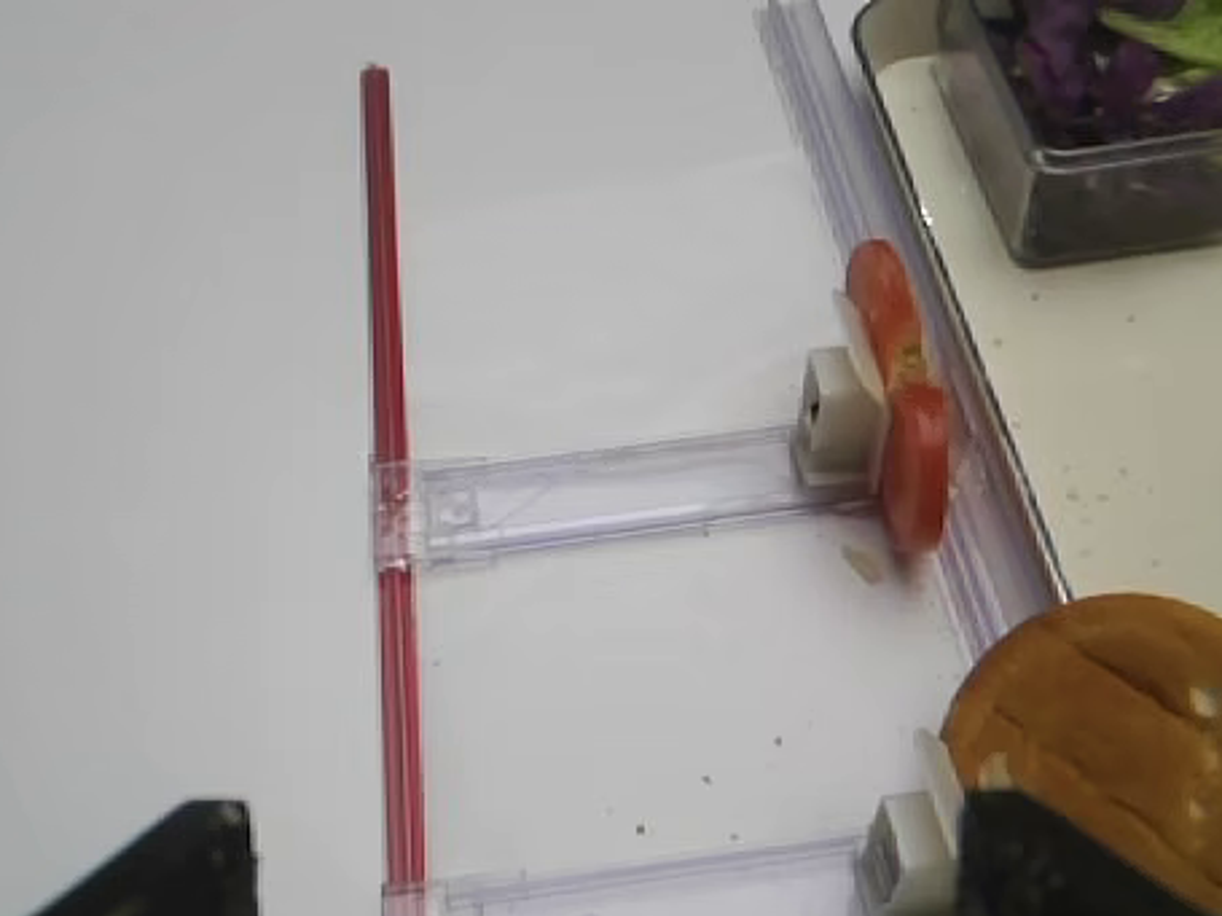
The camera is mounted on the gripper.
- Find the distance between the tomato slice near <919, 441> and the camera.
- Roughly 34.5 centimeters.
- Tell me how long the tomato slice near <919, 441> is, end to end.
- My estimate is 4.5 centimeters.
